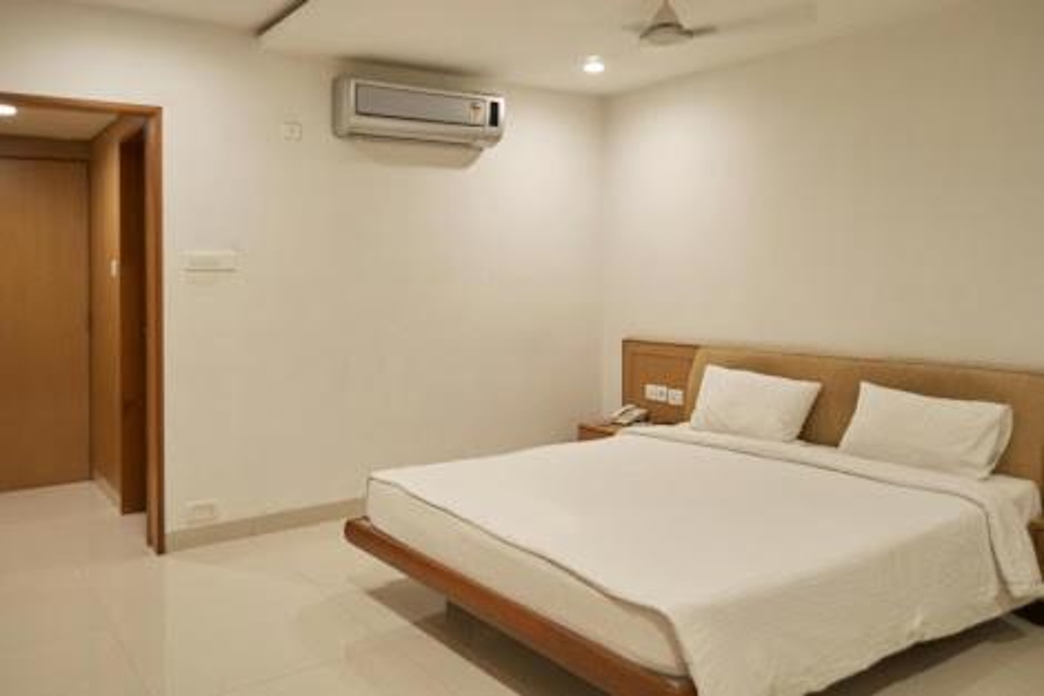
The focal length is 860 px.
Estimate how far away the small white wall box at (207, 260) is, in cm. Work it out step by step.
Edges: (183, 262), (238, 261)
Physical size parallel to the image plane ≈ 27.0 cm
Apparent size = √((238 − 183)² + (262 − 261)²) = 55 px
Distance from the camera = focal length × physical size ÷ apparent size = 860 × 27.0 ÷ 55 = 422.2 cm
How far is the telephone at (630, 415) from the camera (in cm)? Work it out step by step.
Edges: (608, 419), (648, 412)
Physical size parallel to the image plane ≈ 24.2 cm
Apparent size = √((648 − 608)² + (419 − 412)²) = 41 px
Distance from the camera = focal length × physical size ÷ apparent size = 860 × 24.2 ÷ 41 = 507.6 cm
